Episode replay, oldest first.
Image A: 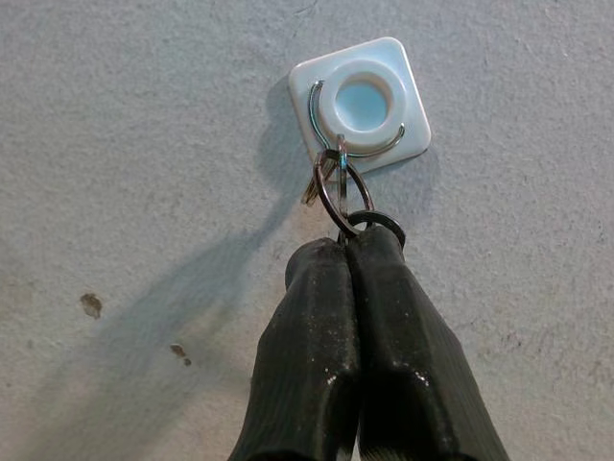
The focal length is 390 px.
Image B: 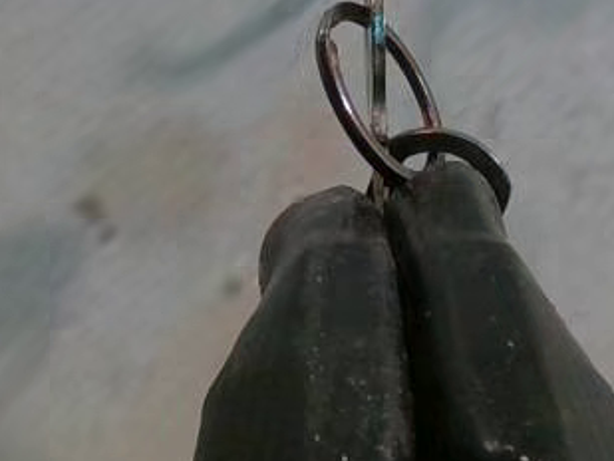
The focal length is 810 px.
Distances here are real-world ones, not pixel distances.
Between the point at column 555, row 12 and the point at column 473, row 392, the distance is ten centimetres.
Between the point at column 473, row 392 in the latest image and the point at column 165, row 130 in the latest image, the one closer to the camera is the point at column 473, row 392 in the latest image.
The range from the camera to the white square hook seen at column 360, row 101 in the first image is fourteen centimetres.
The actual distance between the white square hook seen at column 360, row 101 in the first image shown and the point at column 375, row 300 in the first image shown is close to nine centimetres.
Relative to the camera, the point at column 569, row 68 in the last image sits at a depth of fifteen centimetres.
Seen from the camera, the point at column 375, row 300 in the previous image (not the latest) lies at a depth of seven centimetres.
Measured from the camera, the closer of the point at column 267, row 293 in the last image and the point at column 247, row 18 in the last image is the point at column 267, row 293 in the last image.
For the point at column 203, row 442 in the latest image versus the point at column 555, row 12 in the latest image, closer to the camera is the point at column 203, row 442 in the latest image.
